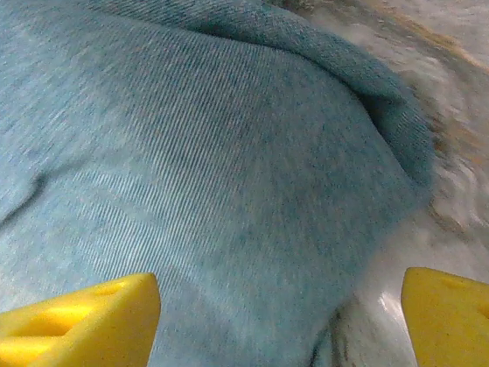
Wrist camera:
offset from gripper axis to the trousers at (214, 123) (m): left: 0.02, up: 0.04
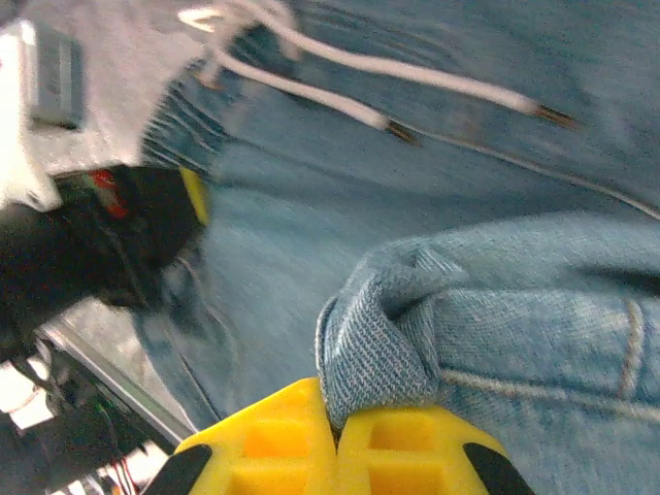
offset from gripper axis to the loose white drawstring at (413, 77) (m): right: 0.04, up: 0.06
